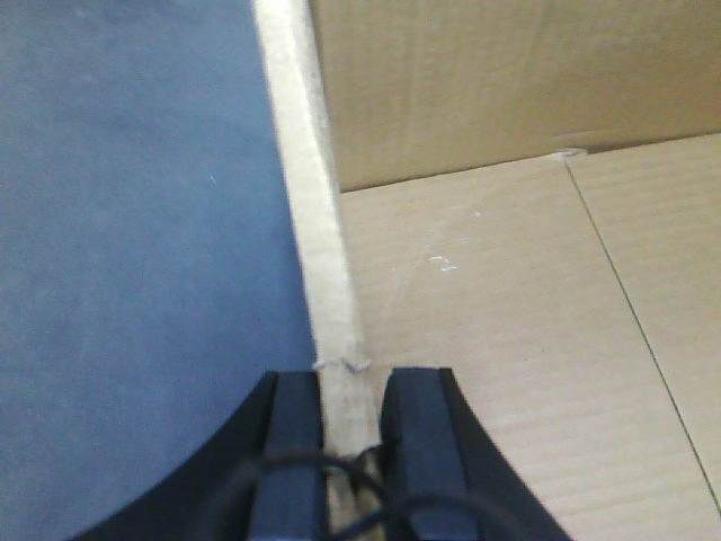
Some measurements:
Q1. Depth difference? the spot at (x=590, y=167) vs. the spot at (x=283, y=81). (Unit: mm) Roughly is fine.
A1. 208

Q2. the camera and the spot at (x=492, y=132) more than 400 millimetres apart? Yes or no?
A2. No

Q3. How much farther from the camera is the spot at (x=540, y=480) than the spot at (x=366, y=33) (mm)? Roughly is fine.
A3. 39

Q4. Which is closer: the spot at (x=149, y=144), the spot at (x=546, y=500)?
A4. spot at (x=546, y=500)

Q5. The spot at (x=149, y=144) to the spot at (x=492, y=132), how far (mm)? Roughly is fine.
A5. 401

